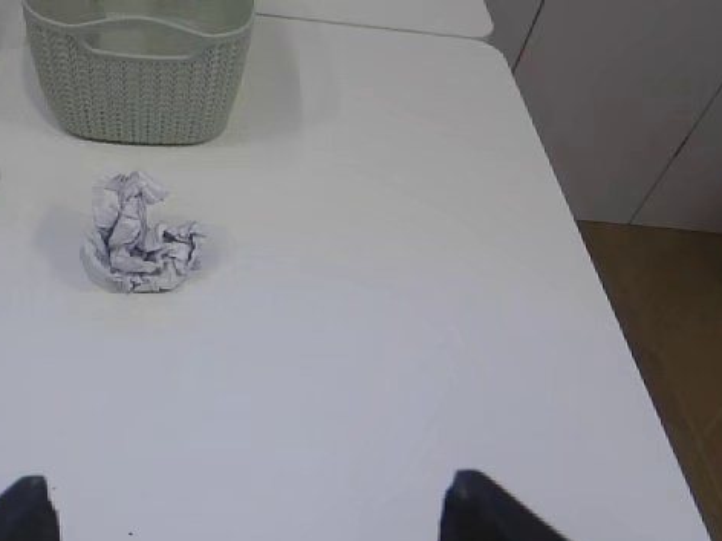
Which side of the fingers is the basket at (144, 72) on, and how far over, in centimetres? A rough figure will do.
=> Left 6 centimetres
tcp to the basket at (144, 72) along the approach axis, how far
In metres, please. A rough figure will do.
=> 0.41 metres
